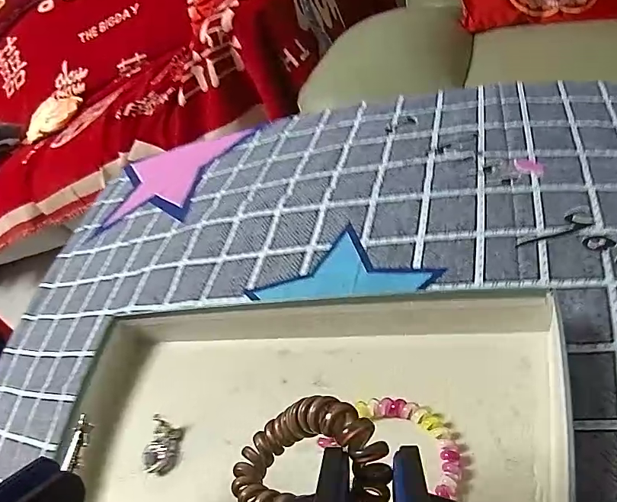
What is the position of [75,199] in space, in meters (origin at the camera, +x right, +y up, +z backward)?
(-0.688, 0.179, -1.270)

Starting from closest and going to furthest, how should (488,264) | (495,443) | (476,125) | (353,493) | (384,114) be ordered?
(353,493)
(495,443)
(488,264)
(476,125)
(384,114)

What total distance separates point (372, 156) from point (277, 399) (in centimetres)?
22.5

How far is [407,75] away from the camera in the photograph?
25.23 inches

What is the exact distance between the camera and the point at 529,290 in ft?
0.673

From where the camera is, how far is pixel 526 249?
0.865 feet

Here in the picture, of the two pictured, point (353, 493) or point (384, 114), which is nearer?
point (353, 493)

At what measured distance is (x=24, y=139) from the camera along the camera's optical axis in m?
1.692

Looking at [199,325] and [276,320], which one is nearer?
[276,320]

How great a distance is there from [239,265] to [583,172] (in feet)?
0.862

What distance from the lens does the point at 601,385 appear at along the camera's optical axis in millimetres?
188

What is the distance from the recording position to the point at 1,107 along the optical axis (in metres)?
1.847

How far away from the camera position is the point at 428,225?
1.011ft

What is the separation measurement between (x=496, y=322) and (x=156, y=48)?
5.209 ft

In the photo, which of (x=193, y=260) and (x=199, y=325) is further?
(x=193, y=260)

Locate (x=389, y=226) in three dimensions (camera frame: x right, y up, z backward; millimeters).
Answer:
(55, 17, -321)

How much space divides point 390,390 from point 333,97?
0.510 m

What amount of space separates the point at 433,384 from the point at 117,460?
0.680 feet

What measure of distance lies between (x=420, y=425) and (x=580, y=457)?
0.080m

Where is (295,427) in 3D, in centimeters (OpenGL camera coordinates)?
(-0.4, -4.9, -12.5)

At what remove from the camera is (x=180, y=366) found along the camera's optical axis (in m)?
0.302

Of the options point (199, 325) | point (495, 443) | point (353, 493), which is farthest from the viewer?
point (199, 325)

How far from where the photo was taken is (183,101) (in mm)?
950
